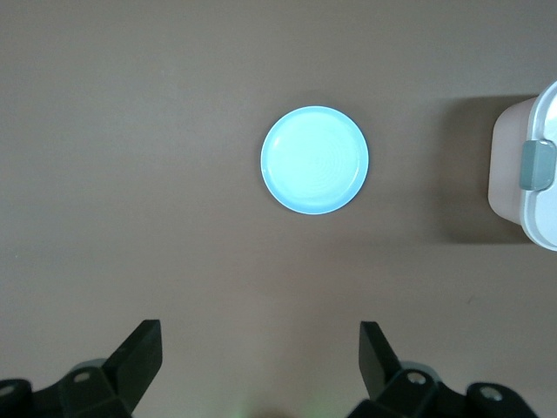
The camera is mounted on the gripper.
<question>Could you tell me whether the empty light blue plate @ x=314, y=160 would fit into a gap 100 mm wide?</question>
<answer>No.</answer>
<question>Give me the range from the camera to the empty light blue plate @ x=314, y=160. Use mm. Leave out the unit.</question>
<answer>594</answer>
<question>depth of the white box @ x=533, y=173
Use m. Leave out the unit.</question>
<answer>0.436</answer>
